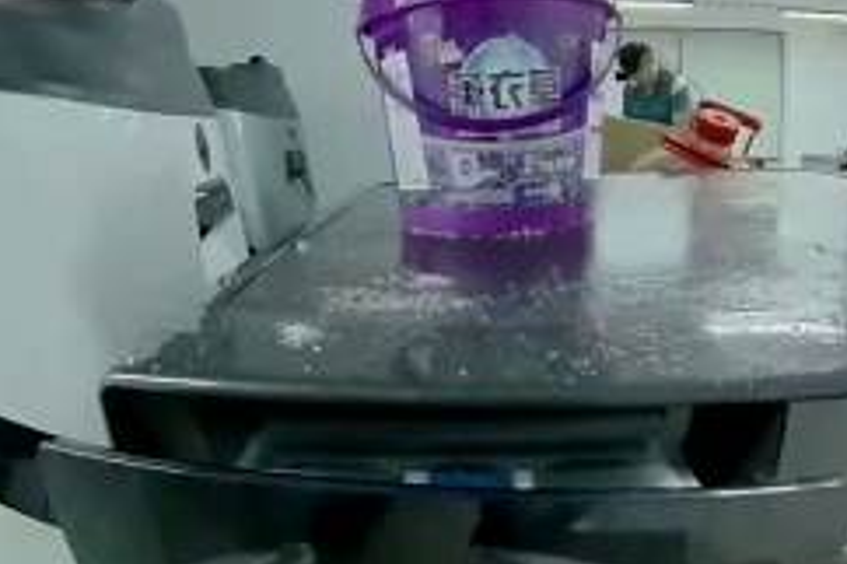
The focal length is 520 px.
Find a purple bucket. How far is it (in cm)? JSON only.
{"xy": [491, 29], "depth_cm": 26.9}
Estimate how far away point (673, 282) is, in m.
0.205
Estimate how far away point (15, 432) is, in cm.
35.2
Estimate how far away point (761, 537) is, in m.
0.101
